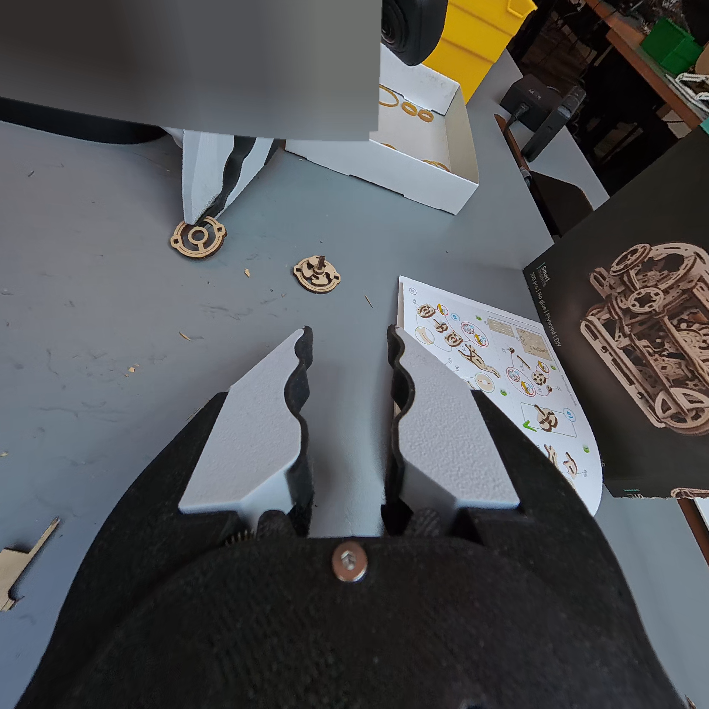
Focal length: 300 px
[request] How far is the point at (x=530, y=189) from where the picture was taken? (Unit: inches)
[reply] I'd estimate 15.2 in.
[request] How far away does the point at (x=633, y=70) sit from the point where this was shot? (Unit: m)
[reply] About 1.457 m.
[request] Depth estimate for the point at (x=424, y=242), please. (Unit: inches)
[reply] I'd estimate 10.2 in.
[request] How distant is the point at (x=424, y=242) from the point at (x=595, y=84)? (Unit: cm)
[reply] It's about 241.4 cm.
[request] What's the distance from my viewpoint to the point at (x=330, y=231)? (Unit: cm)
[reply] The camera is 22.8 cm from the point at (x=330, y=231).
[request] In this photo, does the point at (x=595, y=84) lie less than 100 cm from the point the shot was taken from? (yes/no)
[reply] no
